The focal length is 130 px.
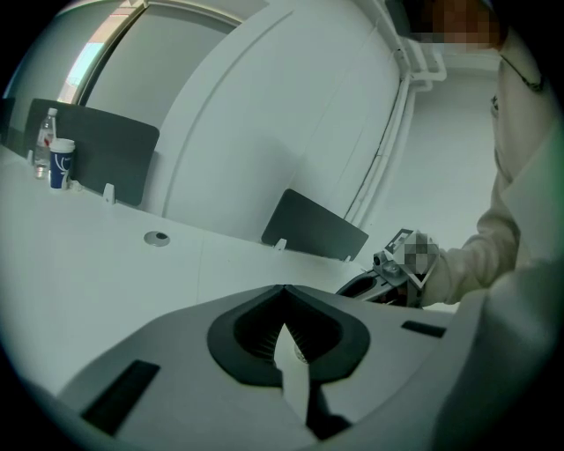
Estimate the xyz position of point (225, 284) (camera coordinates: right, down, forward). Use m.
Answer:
(-0.128, 0.137, 0.270)

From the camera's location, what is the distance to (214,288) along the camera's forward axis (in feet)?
0.812

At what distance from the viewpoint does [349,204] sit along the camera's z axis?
0.730 meters

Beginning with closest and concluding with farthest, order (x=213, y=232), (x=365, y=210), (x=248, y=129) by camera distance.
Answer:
1. (x=248, y=129)
2. (x=213, y=232)
3. (x=365, y=210)

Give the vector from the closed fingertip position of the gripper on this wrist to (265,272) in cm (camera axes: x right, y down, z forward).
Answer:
(-5.7, 9.1, 27.0)

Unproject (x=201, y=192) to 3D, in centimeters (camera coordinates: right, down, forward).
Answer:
(-26.4, -10.4, 39.0)

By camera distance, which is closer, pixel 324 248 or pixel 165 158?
pixel 165 158

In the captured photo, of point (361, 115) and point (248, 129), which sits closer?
point (248, 129)

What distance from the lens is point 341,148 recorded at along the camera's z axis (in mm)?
552

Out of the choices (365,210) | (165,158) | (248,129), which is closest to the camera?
(165,158)

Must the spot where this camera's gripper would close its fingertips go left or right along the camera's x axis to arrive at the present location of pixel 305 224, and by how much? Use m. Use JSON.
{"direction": "right", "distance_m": 0.089}

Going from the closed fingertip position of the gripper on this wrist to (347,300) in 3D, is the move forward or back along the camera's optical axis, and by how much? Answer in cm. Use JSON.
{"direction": "back", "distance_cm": 3.9}

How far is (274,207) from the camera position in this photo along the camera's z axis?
52.5 centimetres

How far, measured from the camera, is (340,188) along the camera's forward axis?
644mm

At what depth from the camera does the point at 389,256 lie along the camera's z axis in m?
0.204

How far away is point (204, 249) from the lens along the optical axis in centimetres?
33.6

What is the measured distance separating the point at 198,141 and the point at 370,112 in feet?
2.895

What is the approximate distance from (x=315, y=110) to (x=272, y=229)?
0.511 m

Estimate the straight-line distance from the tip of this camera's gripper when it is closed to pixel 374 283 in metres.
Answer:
0.191

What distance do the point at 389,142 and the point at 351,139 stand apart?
41.8 cm

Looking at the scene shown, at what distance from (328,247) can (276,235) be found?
12.42 inches

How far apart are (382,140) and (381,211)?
49.2cm

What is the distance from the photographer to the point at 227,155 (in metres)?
0.381

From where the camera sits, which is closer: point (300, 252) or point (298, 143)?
point (298, 143)

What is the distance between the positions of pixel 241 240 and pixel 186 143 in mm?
371

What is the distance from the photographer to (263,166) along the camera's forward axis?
17.48 inches

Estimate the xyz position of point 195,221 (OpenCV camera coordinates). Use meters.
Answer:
(-0.303, -0.009, 0.416)
